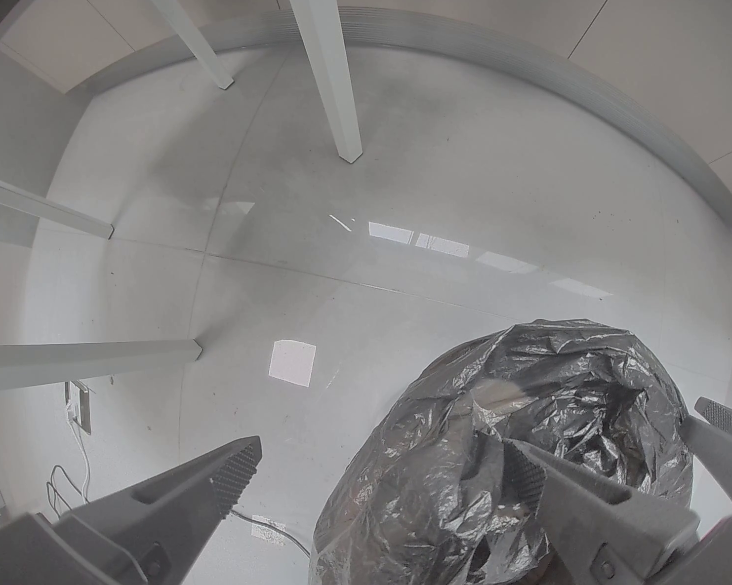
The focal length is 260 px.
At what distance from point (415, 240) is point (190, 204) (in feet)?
1.197

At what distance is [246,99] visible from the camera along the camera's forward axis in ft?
1.264

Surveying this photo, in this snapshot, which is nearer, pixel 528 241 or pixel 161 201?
pixel 528 241

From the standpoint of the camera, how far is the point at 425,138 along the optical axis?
35.3 cm

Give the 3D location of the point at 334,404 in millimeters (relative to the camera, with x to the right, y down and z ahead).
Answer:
(-43, 148, 318)

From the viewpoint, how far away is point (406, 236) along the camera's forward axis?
0.338 meters

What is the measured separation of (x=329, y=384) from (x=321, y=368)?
0.97 inches

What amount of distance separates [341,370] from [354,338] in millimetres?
47

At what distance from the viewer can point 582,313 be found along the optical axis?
0.309m

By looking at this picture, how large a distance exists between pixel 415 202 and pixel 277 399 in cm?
33.2

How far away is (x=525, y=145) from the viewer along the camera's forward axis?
34.4 centimetres

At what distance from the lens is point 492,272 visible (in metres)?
0.325

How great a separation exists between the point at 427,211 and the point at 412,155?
9.2 cm

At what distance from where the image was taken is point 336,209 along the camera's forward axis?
34.8 cm

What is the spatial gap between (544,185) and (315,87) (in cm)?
41.0

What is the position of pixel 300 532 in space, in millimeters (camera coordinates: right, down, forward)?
(-110, 378, 295)

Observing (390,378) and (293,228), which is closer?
(390,378)

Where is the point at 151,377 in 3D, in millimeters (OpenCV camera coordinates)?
(-365, 134, 339)

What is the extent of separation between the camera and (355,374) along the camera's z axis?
1.052ft

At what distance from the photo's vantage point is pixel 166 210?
37.0 cm
